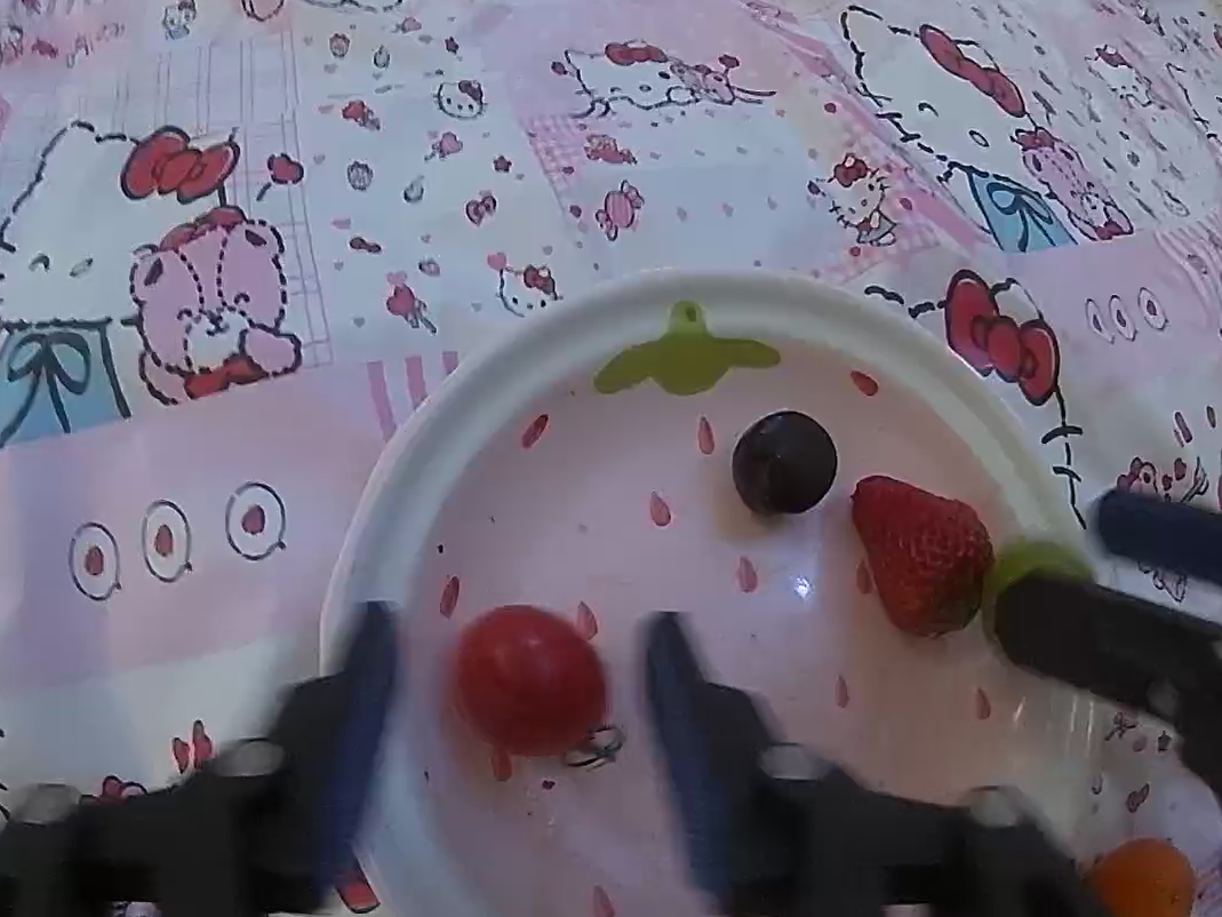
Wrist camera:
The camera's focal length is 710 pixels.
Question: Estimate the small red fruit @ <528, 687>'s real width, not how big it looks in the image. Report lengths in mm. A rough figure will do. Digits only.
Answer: 32

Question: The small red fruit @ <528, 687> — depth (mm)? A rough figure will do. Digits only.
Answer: 135

